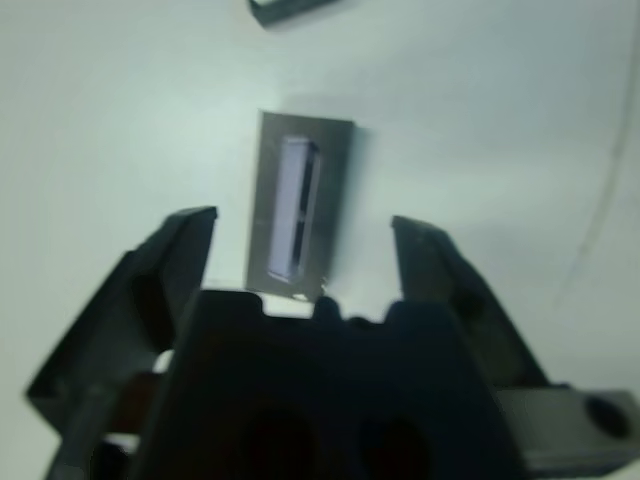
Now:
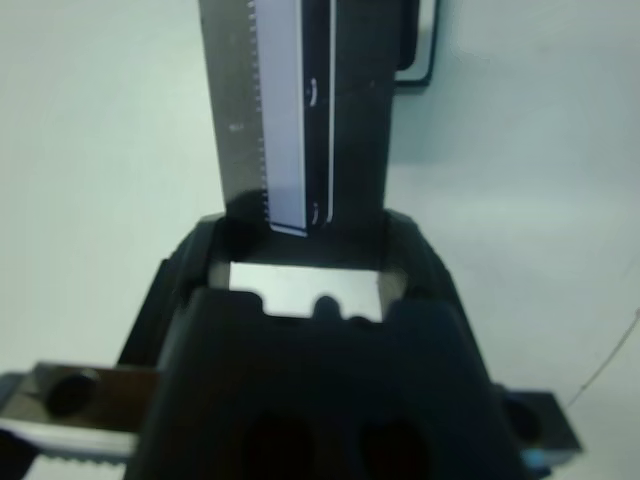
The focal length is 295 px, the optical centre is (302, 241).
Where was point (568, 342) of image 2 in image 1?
[547, 204]
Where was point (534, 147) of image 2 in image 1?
[451, 19]
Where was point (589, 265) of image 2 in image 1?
[541, 118]
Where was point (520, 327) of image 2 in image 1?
[493, 201]
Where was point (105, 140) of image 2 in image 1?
[71, 133]
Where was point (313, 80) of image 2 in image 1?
moved
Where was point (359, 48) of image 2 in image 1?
moved
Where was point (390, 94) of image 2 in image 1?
moved
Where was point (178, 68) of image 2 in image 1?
[119, 46]
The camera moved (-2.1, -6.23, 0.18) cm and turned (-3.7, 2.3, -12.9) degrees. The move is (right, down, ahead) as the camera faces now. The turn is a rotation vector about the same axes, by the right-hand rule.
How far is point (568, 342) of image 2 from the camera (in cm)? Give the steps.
Match in image 1: (547, 204)
Lens distortion: small
Corrected for the turn = (547, 204) rotated by (3.7, -2.3, 12.9) degrees = (533, 239)
Parallax in y = 239 - 342 = -103 px
Pixels from centre = 239 - 241 = -2 px
Depth = (focal length · move down - pixels from centre · move ahead) / parallax = (295 · (-6.23) - (-2) · 0.18) / (-103) = (-1837.85 - (-0.36)) / (-103) = -1837.49 / (-103) = 17.8 cm
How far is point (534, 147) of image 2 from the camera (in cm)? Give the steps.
Match in image 1: (451, 19)
Lens distortion: small
Corrected for the turn = (451, 19) rotated by (3.7, -2.3, 12.9) degrees = (492, 33)
Parallax in y = 33 - 147 = -114 px
Pixels from centre = 33 - 241 = -208 px
Depth = (focal length · move down - pixels from centre · move ahead) / parallax = (295 · (-6.23) - (-208) · 0.18) / (-114) = (-1837.85 - (-37.44)) / (-114) = -1800.41 / (-114) = 15.8 cm
